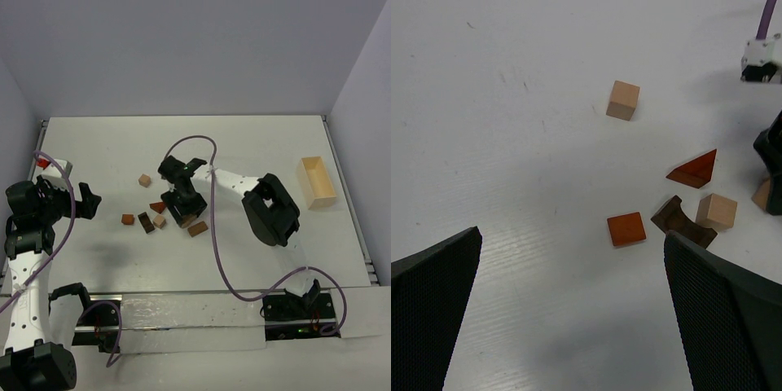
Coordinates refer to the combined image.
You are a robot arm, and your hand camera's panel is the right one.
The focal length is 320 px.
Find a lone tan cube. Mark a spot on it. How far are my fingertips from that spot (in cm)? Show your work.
Where the fingertips would meet: pixel (570, 235), depth ≈ 14.9 cm
Lone tan cube: pixel (623, 100), depth ≈ 36.0 cm
Forward = object depth - fingertip depth = 36.0 - 14.9 = 21.1 cm
Right of the fingertips ≈ 5.2 cm
Down from the fingertips ≈ -12.7 cm
Total distance = √(forward² + right² + down²) = √(21.1² + 5.2² + (-12.7)²) = 25.2 cm
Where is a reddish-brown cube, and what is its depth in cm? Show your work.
Location: (626, 229)
Opposite edges: (609, 233), (643, 226)
Span in pixels = √((643 - 609)² + (233 - 226)²) = 35 px
True span ≈ 3.7 cm
Distance from the camera = focal length · true span / span in pixels = 320 · 3.7 / 35 = 33.8 cm
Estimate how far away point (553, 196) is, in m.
0.350
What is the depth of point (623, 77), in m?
0.404
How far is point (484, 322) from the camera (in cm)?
30.8
